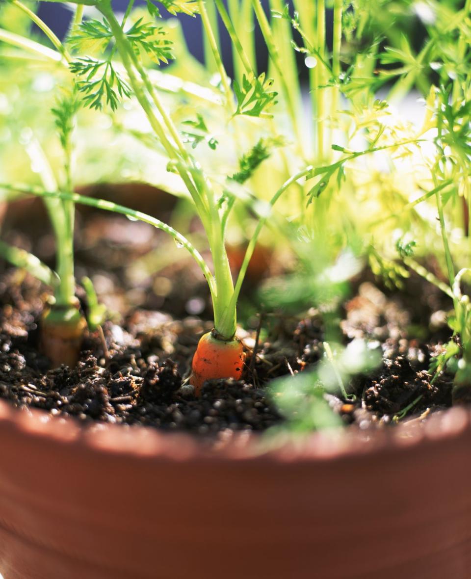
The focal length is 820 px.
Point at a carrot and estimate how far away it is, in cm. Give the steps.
Location: (216, 359)
Edge pixels: (190, 377), (241, 344)
Size in pixels = sqrt((241 - 190)^2 + (377 - 344)^2) = 61 px
True size ≈ 2.5 cm
Distance from the camera = focal length * true size / size in pixels = 820 * 2.5 / 61 = 33.6 cm
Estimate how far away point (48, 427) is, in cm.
26.2
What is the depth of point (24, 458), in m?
0.268
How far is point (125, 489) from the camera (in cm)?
26.2
